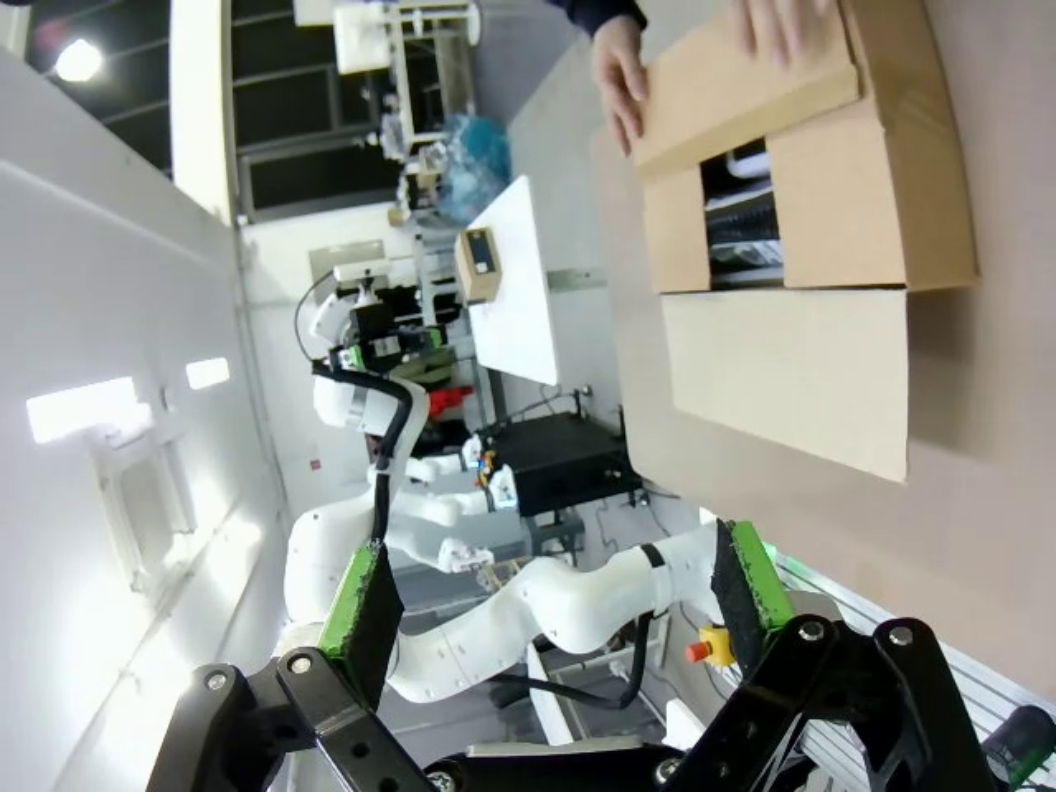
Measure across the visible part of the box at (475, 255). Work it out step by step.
True size ≈ 24.9 cm
Opposite edges: (471, 229), (484, 300)
Size in pixels = √((484 − 471)² + (300 − 229)²) = 72 px
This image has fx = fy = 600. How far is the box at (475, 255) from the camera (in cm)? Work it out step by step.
Distance = focal length × true size / size in pixels = 600 × 24.9 / 72 = 207.5 cm
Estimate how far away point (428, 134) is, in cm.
444.8
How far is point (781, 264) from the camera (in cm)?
47.8
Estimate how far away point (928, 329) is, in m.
0.414
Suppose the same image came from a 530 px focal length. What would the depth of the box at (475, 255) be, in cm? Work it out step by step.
Distance = focal length × true size / size in pixels = 530 × 24.9 / 72 = 183.3 cm
